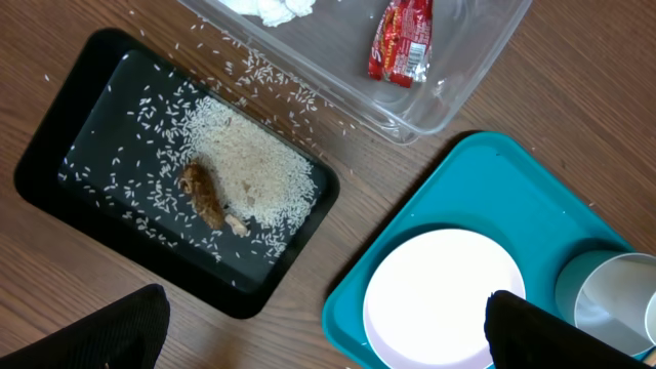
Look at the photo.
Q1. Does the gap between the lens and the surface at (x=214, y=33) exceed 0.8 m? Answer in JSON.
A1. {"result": false}

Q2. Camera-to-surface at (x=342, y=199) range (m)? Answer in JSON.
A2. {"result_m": 0.373}

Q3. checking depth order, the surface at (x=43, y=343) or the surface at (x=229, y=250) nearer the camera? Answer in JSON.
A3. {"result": "surface at (x=43, y=343)"}

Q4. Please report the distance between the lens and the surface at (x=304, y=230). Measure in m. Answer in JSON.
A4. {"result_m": 0.371}

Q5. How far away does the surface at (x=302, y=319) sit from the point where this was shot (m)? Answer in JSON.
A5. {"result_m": 0.391}

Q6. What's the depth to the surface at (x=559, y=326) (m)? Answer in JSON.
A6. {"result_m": 0.071}

